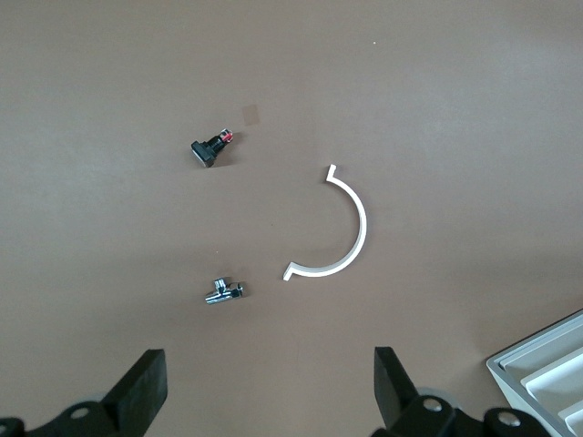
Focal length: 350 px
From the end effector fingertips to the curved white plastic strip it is 0.396 m.
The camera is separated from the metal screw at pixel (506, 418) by 0.095 m.
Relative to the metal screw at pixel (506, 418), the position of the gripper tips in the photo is higher.
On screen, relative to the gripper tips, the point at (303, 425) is lower.
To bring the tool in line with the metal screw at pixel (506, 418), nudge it right.
